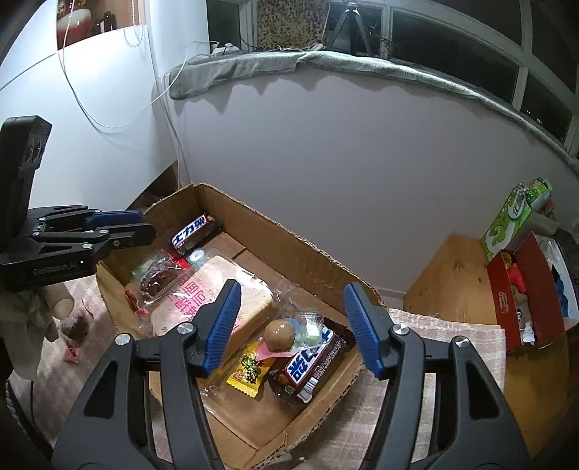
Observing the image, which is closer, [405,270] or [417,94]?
[417,94]

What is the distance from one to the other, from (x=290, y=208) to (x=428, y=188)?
1.404ft

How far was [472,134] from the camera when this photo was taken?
370 millimetres

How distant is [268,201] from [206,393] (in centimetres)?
62.6

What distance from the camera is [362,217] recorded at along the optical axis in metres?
0.660

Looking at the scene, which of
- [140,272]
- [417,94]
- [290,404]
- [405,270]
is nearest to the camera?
[290,404]

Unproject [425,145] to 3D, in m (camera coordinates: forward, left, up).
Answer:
(0.444, -0.327, 0.202)

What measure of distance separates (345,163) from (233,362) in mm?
521

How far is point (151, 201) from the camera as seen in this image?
73.4 centimetres

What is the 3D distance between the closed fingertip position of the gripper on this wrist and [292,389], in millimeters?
93

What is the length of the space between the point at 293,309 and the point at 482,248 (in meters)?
0.725

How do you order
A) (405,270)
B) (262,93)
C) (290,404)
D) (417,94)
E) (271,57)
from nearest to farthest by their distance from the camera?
(290,404) < (417,94) < (271,57) < (262,93) < (405,270)

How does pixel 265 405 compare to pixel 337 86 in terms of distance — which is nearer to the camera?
pixel 265 405

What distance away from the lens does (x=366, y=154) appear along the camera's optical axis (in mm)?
518

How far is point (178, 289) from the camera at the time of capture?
0.592ft

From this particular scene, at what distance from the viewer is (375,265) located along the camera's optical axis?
796 millimetres

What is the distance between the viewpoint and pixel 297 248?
0.202 m

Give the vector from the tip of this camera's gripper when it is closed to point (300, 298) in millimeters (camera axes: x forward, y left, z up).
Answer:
(85, -9, -33)

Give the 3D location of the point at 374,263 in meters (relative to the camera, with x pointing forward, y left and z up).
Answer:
(0.790, -0.316, -0.133)

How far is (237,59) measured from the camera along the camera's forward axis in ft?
1.382

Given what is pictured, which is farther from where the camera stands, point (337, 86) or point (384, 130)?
point (384, 130)

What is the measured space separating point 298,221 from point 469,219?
0.575 meters

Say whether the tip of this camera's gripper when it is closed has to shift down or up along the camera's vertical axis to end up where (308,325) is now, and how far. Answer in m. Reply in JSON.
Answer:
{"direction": "down", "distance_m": 0.043}

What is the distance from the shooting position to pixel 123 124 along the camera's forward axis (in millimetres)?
441

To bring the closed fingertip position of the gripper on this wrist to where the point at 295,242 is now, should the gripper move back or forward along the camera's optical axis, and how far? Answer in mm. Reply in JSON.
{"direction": "forward", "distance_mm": 71}

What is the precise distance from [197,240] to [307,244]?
0.144 meters

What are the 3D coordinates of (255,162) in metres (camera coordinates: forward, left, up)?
(0.635, 0.103, 0.193)
